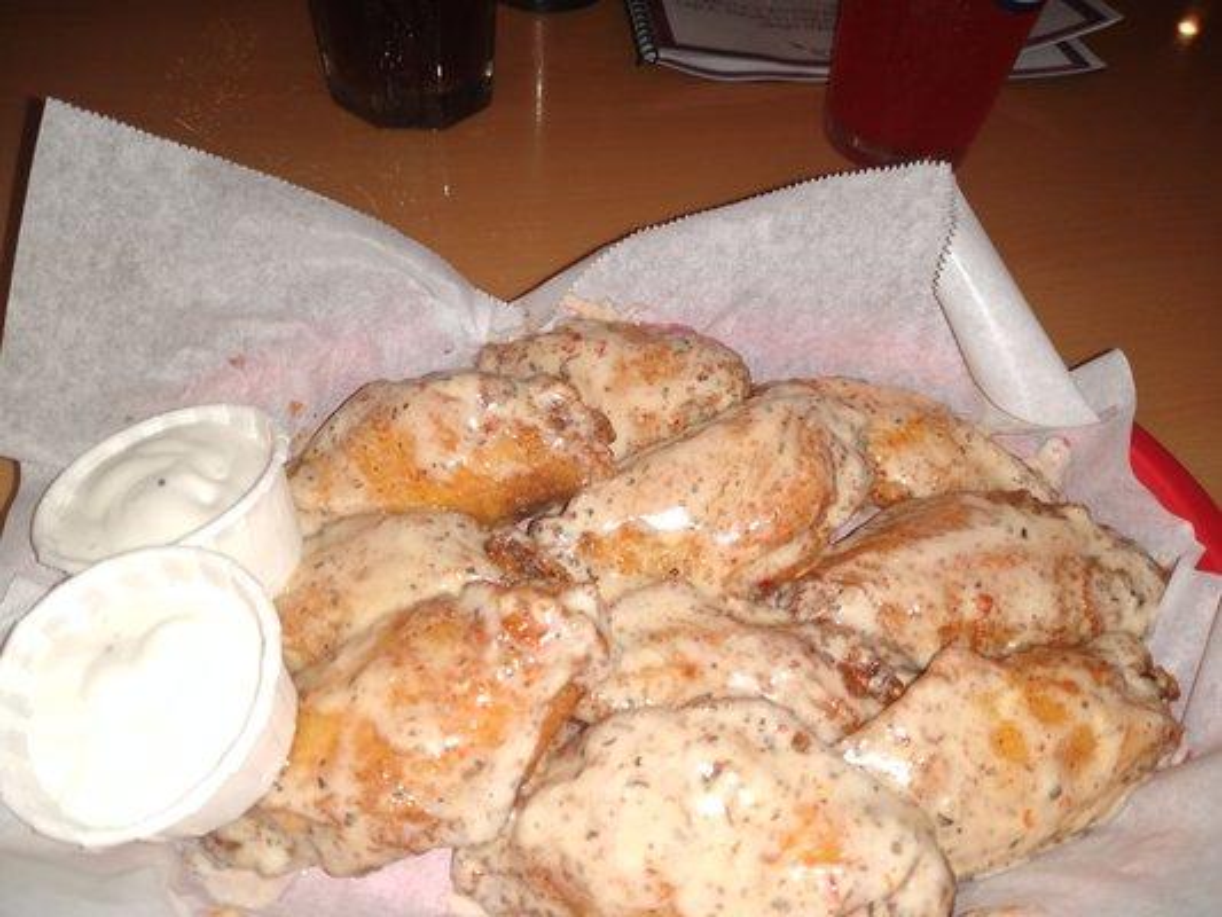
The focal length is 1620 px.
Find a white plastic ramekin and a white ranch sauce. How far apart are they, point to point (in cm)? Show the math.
White plastic ramekin: pixel (225, 533), depth ≈ 37.4 cm
White ranch sauce: pixel (141, 702), depth ≈ 34.9 cm
Difference in the image plane ≈ 3.7 cm
Depth difference = 37.4 - 34.9 = 2.5 cm
Straight-line distance = sqrt(difference in the image plane^2 + depth difference^2) = sqrt(3.7^2 + 2.5^2) = 4.5 cm
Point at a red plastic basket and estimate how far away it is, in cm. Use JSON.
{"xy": [1179, 494], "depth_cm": 45.3}
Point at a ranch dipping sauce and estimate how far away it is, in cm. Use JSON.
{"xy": [177, 494], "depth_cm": 38.3}
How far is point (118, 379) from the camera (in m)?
0.443
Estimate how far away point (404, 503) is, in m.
0.421
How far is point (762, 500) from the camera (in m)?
0.411
